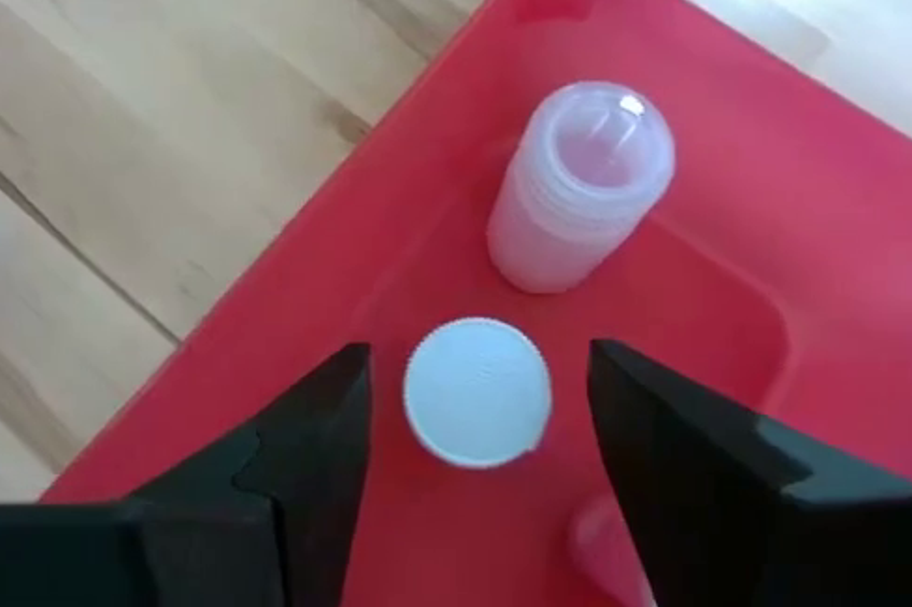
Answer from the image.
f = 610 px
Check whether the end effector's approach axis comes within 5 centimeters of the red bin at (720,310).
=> no
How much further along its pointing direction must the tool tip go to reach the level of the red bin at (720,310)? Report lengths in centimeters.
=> 6.2 centimeters
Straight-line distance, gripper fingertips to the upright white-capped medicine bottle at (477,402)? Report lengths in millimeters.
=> 9 millimeters
